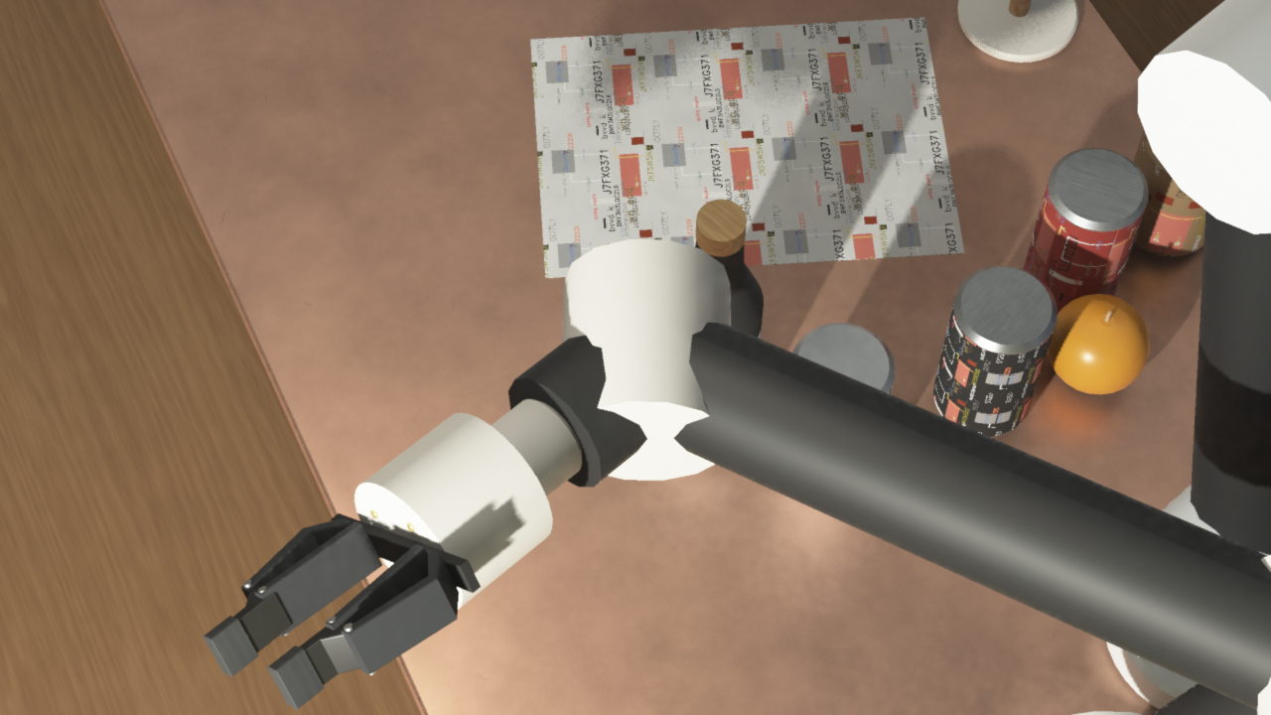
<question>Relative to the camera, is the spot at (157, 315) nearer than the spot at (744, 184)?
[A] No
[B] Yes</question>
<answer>[A]</answer>
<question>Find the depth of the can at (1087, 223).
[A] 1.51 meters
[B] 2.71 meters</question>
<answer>[A]</answer>
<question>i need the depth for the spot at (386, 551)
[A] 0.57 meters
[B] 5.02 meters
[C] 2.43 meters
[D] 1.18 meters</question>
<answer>[D]</answer>
